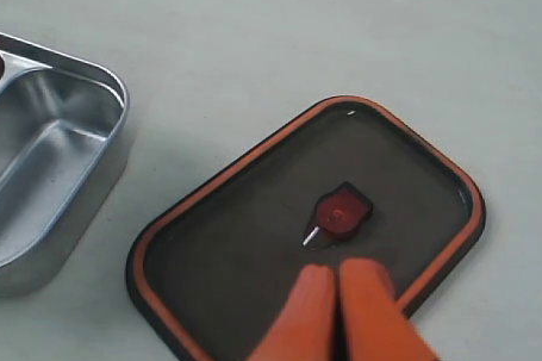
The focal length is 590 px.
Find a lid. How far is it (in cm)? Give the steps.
Location: (343, 184)
Endpoints: (170, 346), (438, 152)
Apparent span = √((438 - 170)² + (346 - 152)²) = 331 px
Actual span ≈ 22.0 cm
Depth = focal length × actual span / apparent span = 590 × 22.0 / 331 = 39.2 cm
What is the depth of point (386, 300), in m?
0.098
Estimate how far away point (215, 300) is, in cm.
35.3
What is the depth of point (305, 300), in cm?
9.8
